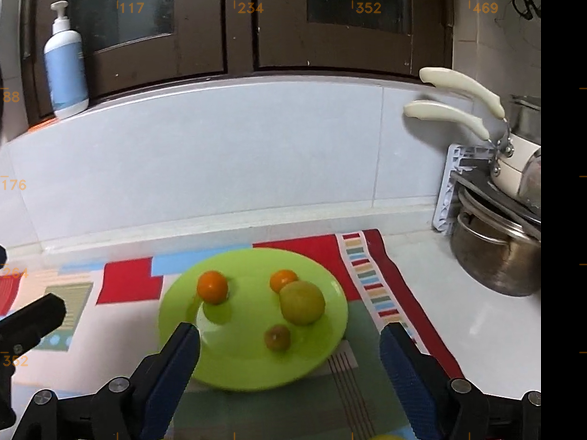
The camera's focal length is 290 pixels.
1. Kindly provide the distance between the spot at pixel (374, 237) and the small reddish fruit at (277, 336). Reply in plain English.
Going straight from the spot at pixel (374, 237) to the small reddish fruit at (277, 336) covers 236 mm.
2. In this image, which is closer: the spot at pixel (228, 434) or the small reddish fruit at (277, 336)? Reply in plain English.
The nearer to the camera, of the spot at pixel (228, 434) and the small reddish fruit at (277, 336), is the spot at pixel (228, 434).
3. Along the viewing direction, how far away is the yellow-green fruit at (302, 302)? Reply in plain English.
The range from the camera to the yellow-green fruit at (302, 302) is 293 mm.
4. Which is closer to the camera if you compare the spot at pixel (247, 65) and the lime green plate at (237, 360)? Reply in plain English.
The spot at pixel (247, 65) and the lime green plate at (237, 360) differ in depth, and the closer of them is the lime green plate at (237, 360).
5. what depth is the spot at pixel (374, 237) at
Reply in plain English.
The spot at pixel (374, 237) appears at a camera distance of 429 mm.
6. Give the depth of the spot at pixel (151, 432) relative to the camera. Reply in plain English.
Relative to the camera, the spot at pixel (151, 432) sits at a depth of 58 mm.
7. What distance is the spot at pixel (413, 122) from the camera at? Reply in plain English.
Seen from the camera, the spot at pixel (413, 122) lies at a depth of 398 mm.
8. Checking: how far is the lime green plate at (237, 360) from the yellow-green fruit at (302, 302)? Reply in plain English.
The lime green plate at (237, 360) and the yellow-green fruit at (302, 302) sit about 91 mm from each other.
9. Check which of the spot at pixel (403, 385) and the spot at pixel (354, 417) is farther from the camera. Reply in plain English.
Of the spot at pixel (403, 385) and the spot at pixel (354, 417), the camera is farther from the spot at pixel (354, 417).
